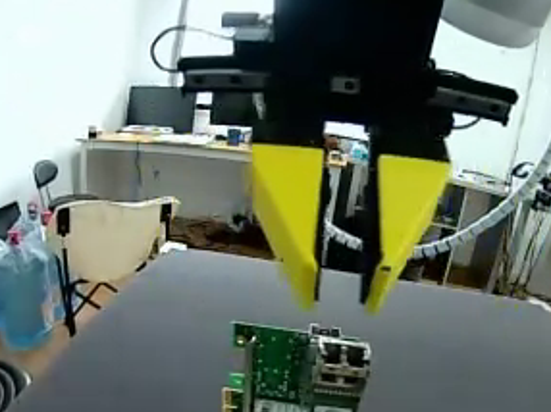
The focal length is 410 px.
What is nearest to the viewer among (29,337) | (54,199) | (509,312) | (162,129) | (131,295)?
(131,295)

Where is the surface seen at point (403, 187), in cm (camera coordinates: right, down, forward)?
(4.3, -0.7, 13.5)

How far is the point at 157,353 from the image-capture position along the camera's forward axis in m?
0.40

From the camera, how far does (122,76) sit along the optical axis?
9.967 feet

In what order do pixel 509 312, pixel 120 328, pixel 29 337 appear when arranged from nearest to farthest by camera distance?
pixel 120 328 → pixel 509 312 → pixel 29 337

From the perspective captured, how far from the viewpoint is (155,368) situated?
0.37 metres

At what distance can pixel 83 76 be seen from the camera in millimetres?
2574

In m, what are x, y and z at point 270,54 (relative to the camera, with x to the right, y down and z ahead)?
(-0.004, -0.064, 0.162)

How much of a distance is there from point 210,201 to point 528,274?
92.46 inches

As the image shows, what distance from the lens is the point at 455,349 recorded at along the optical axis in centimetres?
44.9

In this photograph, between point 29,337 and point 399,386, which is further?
point 29,337

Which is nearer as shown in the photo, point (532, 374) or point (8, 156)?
point (532, 374)

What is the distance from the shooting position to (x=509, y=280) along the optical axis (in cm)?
238.6

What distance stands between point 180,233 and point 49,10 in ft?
6.29

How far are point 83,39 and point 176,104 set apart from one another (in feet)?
3.00

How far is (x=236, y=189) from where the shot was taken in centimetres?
309.3

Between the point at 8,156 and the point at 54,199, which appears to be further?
the point at 54,199

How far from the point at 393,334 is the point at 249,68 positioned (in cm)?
41.4

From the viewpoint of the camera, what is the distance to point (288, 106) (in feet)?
0.52

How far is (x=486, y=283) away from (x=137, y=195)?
2.80m

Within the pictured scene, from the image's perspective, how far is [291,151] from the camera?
142mm

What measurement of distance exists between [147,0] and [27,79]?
1.43 m

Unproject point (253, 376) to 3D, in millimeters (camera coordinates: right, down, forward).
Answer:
(-13, 89, 201)
